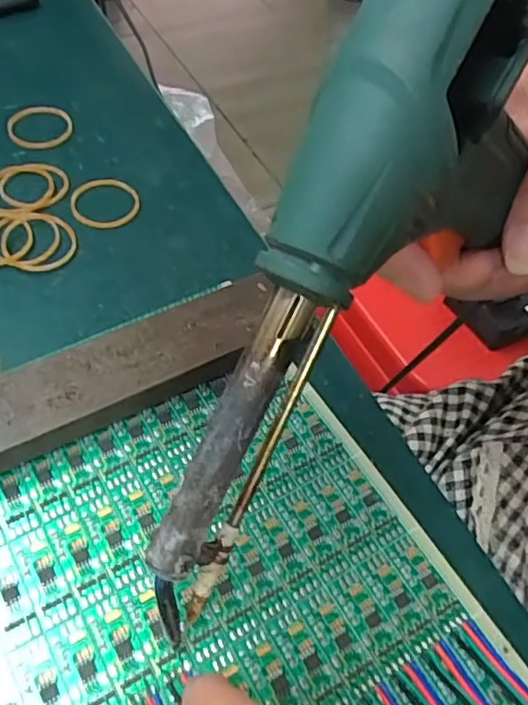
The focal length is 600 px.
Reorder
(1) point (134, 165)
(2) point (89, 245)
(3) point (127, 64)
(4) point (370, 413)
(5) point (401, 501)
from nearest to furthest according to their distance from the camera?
1. (5) point (401, 501)
2. (4) point (370, 413)
3. (2) point (89, 245)
4. (1) point (134, 165)
5. (3) point (127, 64)

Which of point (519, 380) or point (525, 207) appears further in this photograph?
point (519, 380)

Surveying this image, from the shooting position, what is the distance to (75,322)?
252 mm

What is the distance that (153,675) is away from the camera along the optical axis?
0.178 meters

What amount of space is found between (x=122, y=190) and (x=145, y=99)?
3.11 inches

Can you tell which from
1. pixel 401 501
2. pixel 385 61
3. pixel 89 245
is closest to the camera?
pixel 385 61

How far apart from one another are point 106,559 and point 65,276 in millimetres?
128

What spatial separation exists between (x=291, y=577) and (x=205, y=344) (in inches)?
3.53

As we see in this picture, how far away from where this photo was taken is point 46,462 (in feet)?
0.699

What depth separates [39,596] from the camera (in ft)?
0.615

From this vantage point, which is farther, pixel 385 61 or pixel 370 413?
pixel 370 413

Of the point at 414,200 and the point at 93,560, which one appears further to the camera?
the point at 93,560

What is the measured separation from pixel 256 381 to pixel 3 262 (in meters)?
0.163

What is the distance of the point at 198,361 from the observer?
225 mm

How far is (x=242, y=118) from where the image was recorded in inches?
65.00

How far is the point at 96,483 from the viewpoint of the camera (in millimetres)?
211

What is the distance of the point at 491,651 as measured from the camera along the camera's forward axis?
0.192 m

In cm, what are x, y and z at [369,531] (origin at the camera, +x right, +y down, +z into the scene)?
(3.6, 6.3, 21.0)

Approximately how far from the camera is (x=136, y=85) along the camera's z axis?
0.354 metres

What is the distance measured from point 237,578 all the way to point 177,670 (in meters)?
0.033

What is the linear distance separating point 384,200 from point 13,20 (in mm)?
333

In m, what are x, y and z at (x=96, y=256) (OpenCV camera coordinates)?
(-0.076, -0.044, 0.273)

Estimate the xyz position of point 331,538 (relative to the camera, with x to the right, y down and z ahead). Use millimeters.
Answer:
(23, 64, 208)
